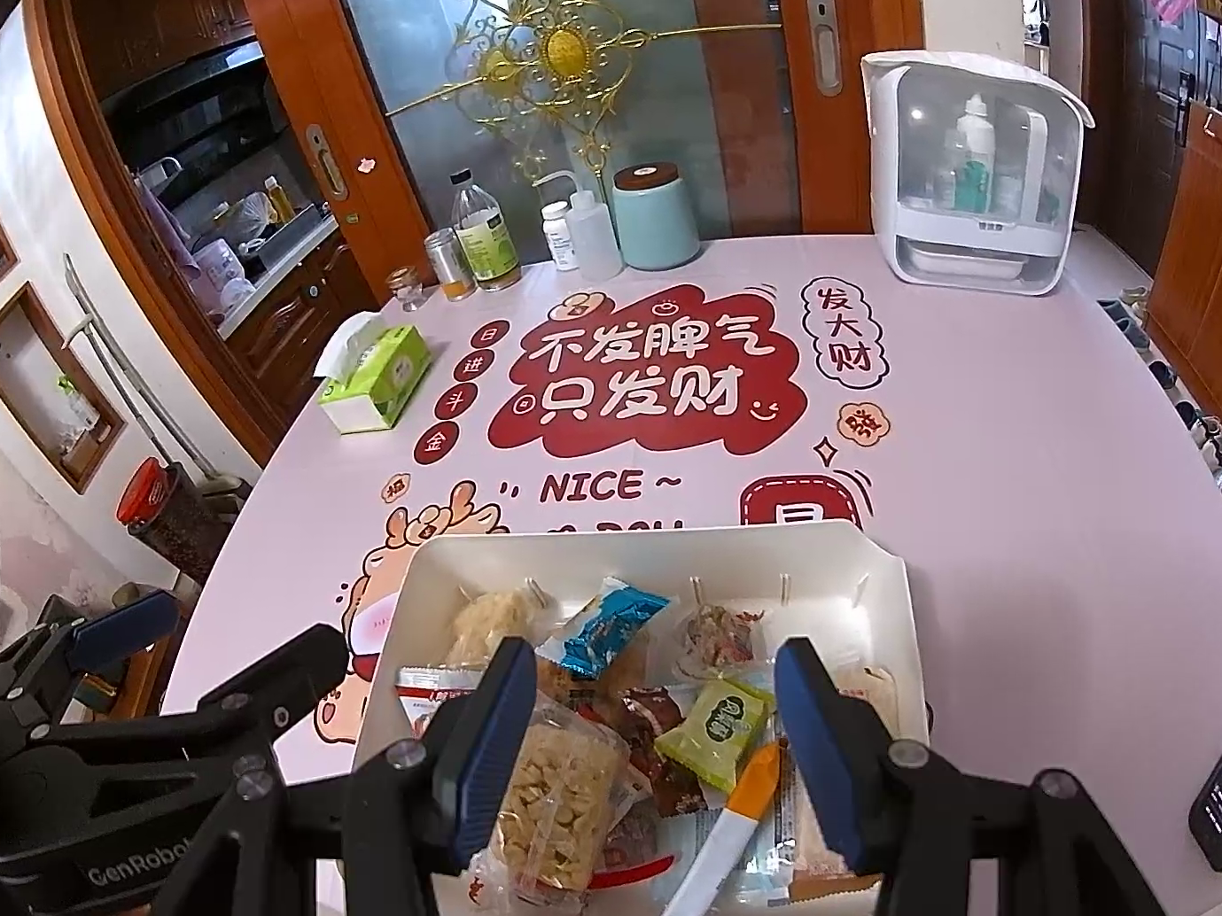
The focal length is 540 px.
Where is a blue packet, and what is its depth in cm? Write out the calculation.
Location: (605, 620)
Edge pixels: (564, 671), (640, 590)
Apparent span = √((640 - 564)² + (671 - 590)²) = 111 px
Real span ≈ 6.9 cm
Distance from the camera = focal length · real span / apparent span = 540 · 6.9 / 111 = 33.6 cm
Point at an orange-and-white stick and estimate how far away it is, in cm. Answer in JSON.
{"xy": [725, 837], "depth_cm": 22.3}
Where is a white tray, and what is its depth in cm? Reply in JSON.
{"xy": [636, 540], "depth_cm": 33.6}
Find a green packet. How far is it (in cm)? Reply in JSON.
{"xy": [716, 726], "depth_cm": 27.1}
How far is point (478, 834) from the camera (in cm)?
7.2
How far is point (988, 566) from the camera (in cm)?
35.4
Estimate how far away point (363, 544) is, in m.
0.485
